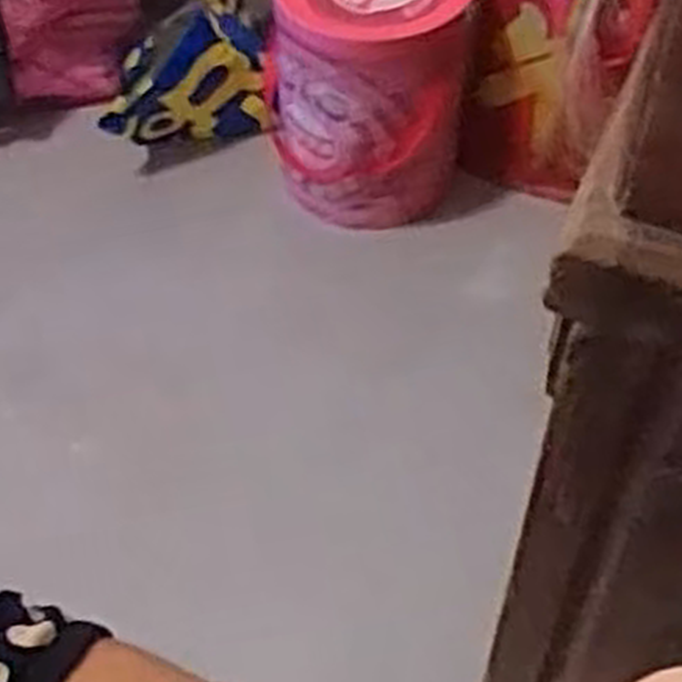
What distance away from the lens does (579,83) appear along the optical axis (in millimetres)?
1589

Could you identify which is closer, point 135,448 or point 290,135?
point 290,135

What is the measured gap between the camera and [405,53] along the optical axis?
148.7 cm

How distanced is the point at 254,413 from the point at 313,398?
103mm

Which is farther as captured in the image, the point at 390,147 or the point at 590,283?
the point at 390,147

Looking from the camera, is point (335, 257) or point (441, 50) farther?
point (335, 257)

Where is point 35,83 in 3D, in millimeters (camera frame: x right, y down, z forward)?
(-459, -385, 1794)

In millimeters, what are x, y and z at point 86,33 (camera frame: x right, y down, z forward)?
(-380, -459, 1786)

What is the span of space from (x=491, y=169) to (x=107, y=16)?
0.614m

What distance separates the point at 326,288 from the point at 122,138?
371 mm

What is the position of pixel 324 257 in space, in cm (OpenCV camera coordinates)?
(-2.5, -12.1, 177.1)

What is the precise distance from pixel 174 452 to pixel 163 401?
88mm

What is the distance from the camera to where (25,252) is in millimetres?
1912

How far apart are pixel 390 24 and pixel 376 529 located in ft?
2.164

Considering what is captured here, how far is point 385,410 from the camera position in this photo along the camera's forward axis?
1726 millimetres

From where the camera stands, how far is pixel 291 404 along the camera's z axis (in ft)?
6.056

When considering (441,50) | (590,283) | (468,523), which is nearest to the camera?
(590,283)

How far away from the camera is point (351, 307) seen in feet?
5.806

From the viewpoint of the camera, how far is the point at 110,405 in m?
1.921

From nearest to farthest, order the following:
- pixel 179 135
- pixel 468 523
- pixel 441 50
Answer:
pixel 441 50 < pixel 468 523 < pixel 179 135

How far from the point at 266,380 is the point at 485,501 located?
0.397 m

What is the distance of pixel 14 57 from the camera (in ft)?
5.761

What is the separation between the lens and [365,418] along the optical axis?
174.9 centimetres
